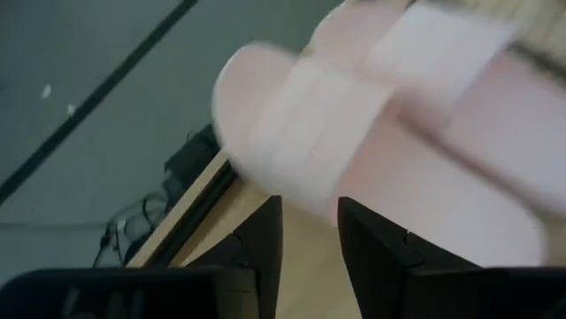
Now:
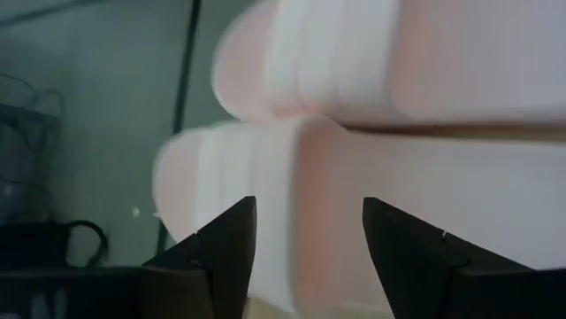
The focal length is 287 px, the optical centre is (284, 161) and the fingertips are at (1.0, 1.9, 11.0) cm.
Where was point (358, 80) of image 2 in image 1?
[440, 93]
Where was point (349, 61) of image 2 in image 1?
[440, 79]
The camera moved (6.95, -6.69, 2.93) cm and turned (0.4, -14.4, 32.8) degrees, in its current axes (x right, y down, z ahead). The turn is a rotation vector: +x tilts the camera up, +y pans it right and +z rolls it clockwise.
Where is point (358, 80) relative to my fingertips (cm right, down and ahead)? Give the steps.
In image 1: (440, 93)
Lens distortion: small
With the camera's turn undone = (440, 93) rotated by (-0.4, 14.4, -32.8) degrees = (468, -24)
Shift in x = 468 - 358 = 110 px
Pixels from centre = 468 - 284 = 184 px
Depth = (focal length * move right - pixels from centre * move ahead) / shift = (287 * 6.95 - 184 * 2.93) / 110 = (1994.65 - 539.12) / 110 = 1455.53 / 110 = 13.2 cm
Right of the camera = (x - centre x) * depth / focal length = (358 - 284) * 13.2 / 287 = 3.4 cm
Down from the camera = (y - centre y) * depth / focal length = (80 - 161) * 13.2 / 287 = -3.7 cm
Offset = (right, down, depth) - fingertips = (3.4, -3.7, 13.2) - (1.0, 1.9, 11.0) = (2.4, -5.6, 2.2) cm
Between the fingers? no
